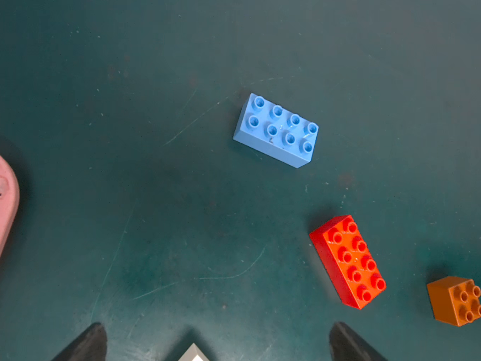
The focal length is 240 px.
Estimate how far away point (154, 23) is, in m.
0.195
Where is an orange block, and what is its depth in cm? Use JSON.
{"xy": [454, 293], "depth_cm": 20.8}
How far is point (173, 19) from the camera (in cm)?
20.0
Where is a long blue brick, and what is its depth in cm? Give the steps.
Position in the image: (271, 129)
Edges: (240, 114), (314, 148)
Span in pixels = sqrt((314 - 240)**2 + (148 - 114)**2) = 81 px
True span ~ 6.4 cm
Distance from the camera = focal length * true span / span in pixels = 240 * 6.4 / 81 = 19.0 cm
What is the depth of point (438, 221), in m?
0.237
